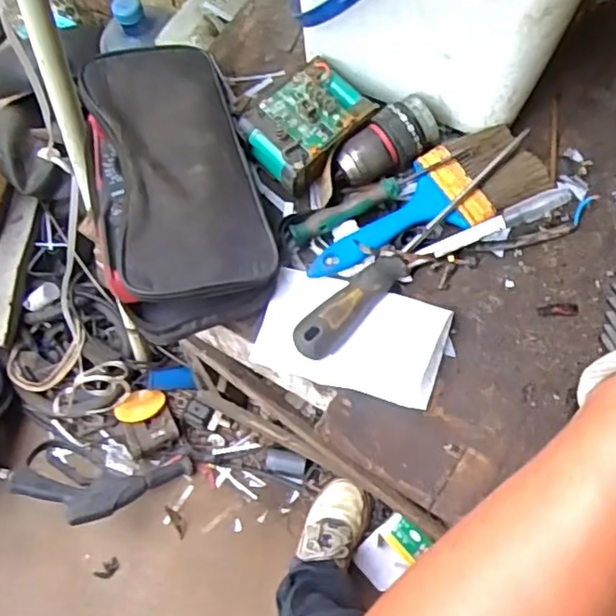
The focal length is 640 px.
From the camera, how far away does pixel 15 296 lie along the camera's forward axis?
113.8 centimetres

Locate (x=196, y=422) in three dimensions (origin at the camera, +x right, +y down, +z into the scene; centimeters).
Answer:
(-20.5, 21.2, 117.6)

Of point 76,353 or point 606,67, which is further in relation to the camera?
point 76,353

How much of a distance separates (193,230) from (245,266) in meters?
0.042

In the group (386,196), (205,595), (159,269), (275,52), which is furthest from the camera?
(205,595)

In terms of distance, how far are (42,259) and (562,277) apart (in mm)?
943

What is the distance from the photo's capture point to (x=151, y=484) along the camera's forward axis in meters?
1.167

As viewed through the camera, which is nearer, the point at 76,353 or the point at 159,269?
the point at 159,269

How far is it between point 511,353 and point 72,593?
38.45 inches

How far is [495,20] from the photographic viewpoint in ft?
1.326

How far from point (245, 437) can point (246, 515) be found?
0.141m

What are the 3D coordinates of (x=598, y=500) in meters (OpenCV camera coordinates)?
(0.099, 0.066, 0.218)

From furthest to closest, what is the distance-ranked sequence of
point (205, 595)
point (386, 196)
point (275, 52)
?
point (205, 595), point (275, 52), point (386, 196)

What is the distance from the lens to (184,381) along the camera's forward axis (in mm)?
1194

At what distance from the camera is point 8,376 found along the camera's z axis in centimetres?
116.0

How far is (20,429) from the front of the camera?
1254 millimetres

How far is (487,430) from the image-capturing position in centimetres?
44.3

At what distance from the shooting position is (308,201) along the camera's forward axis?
49.8 cm

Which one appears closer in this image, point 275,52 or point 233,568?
point 275,52

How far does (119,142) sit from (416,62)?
22.1cm

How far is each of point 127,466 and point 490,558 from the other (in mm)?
1072

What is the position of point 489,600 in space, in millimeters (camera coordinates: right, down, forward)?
(60, 96, 210)

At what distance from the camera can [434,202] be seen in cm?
47.8
